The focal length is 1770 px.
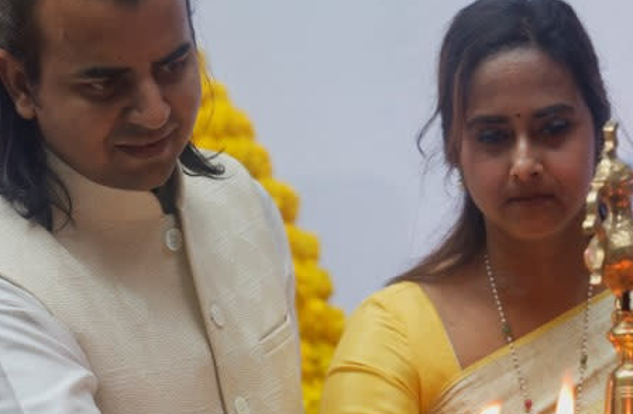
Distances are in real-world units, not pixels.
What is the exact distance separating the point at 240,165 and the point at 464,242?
429 mm

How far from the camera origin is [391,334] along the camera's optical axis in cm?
296

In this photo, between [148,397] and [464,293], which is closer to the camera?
[148,397]

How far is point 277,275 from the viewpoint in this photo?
2910 mm

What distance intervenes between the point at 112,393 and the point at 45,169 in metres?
0.35

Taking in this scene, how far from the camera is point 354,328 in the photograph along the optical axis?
302 cm

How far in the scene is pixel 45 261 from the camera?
2542 mm

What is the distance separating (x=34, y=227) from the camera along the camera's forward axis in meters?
2.58

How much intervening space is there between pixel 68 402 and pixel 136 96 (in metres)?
0.43

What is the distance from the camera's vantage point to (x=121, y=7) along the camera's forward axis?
2432mm

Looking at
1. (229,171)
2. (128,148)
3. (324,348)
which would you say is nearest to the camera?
(128,148)

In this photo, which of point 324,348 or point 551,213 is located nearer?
point 551,213

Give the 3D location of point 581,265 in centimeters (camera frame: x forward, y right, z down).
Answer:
(305, 46, 10)

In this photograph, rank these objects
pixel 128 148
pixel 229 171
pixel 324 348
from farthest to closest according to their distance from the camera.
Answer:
pixel 324 348
pixel 229 171
pixel 128 148

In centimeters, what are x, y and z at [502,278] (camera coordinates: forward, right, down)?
(306, 32, 12)

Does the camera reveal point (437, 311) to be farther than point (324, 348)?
No

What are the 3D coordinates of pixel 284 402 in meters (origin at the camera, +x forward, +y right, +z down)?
(2.77, -0.05, 0.31)

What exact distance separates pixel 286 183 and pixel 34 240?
1.89 metres

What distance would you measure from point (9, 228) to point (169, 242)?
268 millimetres

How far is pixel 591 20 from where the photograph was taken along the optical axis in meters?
4.28

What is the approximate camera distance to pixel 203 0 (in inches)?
176

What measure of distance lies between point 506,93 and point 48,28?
83 cm

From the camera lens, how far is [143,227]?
8.82ft
